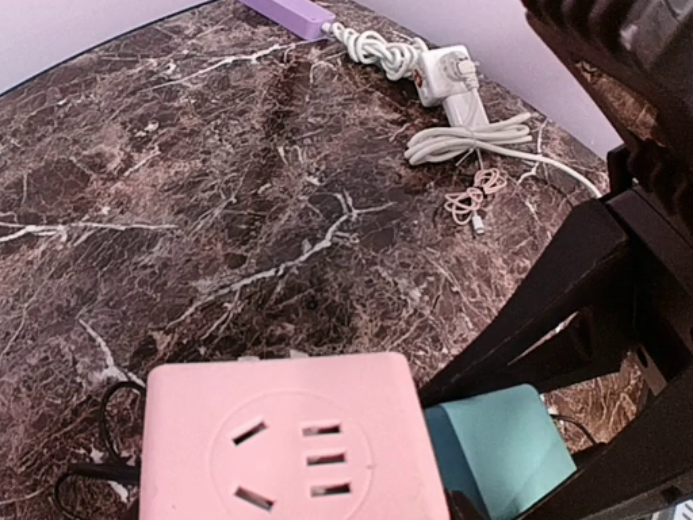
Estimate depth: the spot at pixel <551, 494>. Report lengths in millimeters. 88 millimeters
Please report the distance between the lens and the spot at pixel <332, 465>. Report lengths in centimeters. 8.2 centimeters
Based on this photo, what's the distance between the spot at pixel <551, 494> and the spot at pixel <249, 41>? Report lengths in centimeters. 57.4 centimeters
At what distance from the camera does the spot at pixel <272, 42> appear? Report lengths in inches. 21.3 inches
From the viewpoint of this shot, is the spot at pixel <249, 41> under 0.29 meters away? no
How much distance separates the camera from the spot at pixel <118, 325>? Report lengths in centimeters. 29.1 centimeters
